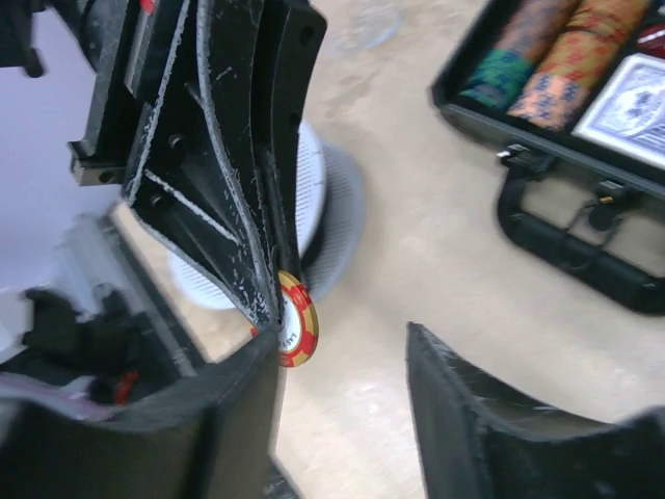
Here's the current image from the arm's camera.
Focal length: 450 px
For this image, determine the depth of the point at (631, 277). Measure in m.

0.269 meters.

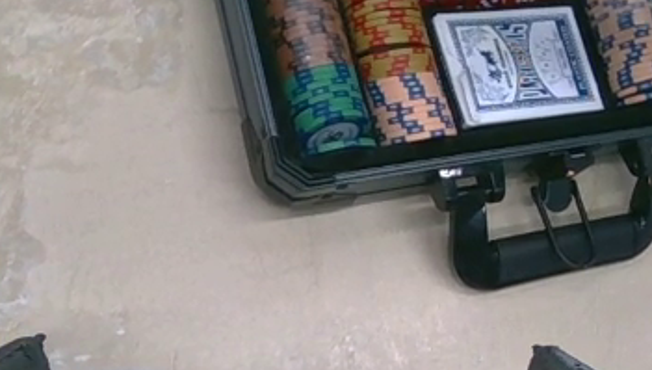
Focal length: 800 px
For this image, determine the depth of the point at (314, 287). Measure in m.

0.400 meters.

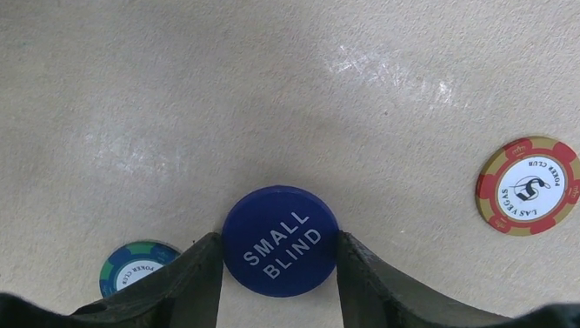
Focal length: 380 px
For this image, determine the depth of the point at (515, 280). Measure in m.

0.159 meters.

